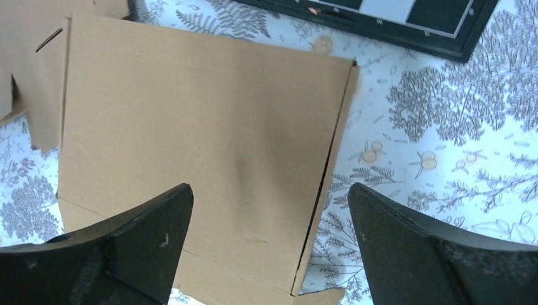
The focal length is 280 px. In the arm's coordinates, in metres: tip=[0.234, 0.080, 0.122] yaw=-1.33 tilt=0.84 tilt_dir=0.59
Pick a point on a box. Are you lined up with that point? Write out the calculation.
Box: at (208, 111)
Going straight down, the gripper lands at: (298, 173)
Gap right in the picture ≈ -0.072 m
Gap up in the picture ≈ 0.047 m
Picture right, in the arm's axes = (cos(yaw), sin(yaw)) = (cos(-1.33), sin(-1.33)) = (0.238, -0.971)
Picture up, in the arm's axes = (-sin(yaw), cos(yaw)) = (0.971, 0.238)
Move = gap right × picture right + gap up × picture up = -0.072 × (0.238, -0.971) + 0.047 × (0.971, 0.238) = (0.029, 0.081) m
New position = tip + move = (0.234, 0.080) + (0.029, 0.081) = (0.263, 0.161) m
Distance to move = √(0.029² + 0.081²) = 0.086 m
Lined up (within 0.02 m)? 0.086 ≥ 0.02, so no
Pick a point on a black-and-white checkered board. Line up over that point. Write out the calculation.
Black-and-white checkered board: at (434, 16)
Going straight down, the gripper lands at: (298, 173)
Gap right in the picture ≈ 0.090 m
Gap up in the picture ≈ 0.114 m
Picture right, in the arm's axes = (cos(yaw), sin(yaw)) = (cos(-1.33), sin(-1.33)) = (0.238, -0.971)
Picture up, in the arm's axes = (-sin(yaw), cos(yaw)) = (0.971, 0.238)
Move = gap right × picture right + gap up × picture up = 0.090 × (0.238, -0.971) + 0.114 × (0.971, 0.238) = (0.132, -0.060) m
New position = tip + move = (0.234, 0.080) + (0.132, -0.060) = (0.366, 0.020) m
Distance to move = √(0.132² + (-0.060)²) = 0.145 m
Lined up before moving (within 0.02 m)? 0.145 ≥ 0.02, so no
